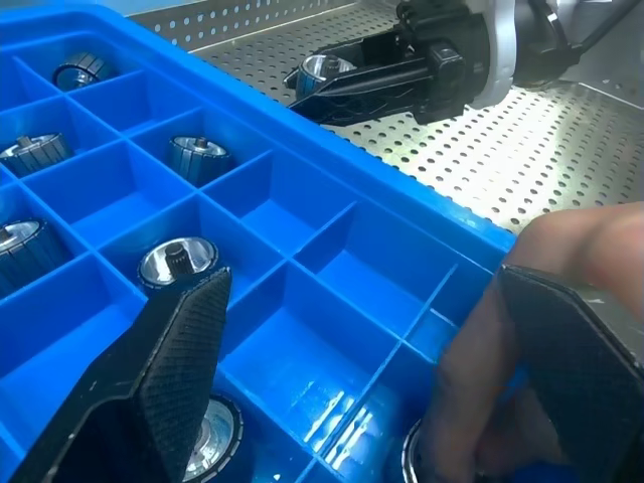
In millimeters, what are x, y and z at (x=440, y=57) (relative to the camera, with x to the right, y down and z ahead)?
(59, -93, 194)

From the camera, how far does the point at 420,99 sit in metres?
0.214

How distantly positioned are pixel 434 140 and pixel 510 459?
280mm

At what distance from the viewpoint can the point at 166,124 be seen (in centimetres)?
22.1

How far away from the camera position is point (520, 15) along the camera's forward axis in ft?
0.627

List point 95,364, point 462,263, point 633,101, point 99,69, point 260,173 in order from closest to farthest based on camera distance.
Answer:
point 95,364, point 462,263, point 260,173, point 99,69, point 633,101

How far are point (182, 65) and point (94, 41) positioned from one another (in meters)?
0.083

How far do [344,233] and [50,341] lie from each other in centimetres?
13.9

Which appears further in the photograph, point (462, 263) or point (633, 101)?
point (633, 101)

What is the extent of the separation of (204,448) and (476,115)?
0.372 m

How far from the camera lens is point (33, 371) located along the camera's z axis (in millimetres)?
154

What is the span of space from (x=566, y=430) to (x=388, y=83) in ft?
0.580

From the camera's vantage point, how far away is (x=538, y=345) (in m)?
0.083

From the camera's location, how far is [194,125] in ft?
0.773

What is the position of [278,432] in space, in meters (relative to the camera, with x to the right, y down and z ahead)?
(-0.014, 0.060, 0.125)

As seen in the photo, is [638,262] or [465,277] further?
[465,277]

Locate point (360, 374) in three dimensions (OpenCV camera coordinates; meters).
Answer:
(0.017, 0.058, 0.174)

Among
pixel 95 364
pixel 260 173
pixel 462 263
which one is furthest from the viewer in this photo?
pixel 260 173

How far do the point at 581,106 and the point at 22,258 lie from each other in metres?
0.515

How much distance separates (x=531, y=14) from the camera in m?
0.192

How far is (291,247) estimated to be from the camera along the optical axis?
0.214 m

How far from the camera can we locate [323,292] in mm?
165

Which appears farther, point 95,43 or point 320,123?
point 95,43
